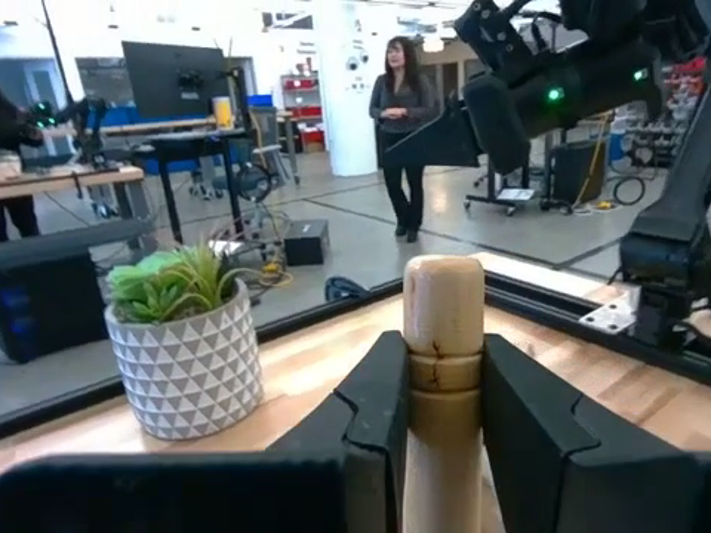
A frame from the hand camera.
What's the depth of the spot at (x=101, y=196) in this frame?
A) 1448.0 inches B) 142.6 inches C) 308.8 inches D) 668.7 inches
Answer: B)
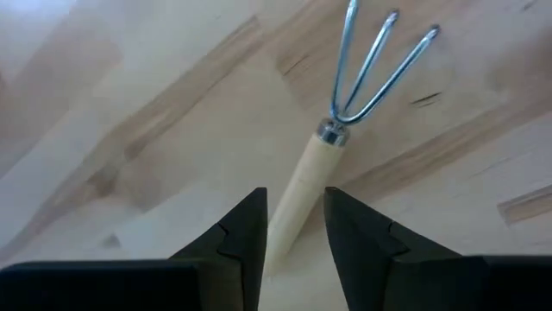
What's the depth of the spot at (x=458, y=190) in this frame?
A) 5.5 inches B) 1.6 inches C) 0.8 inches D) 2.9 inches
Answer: A)
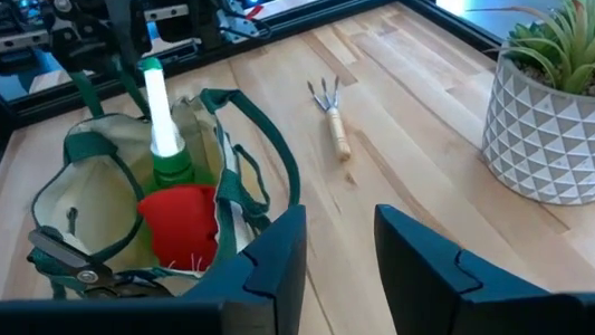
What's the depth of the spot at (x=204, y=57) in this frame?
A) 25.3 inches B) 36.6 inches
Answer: A)
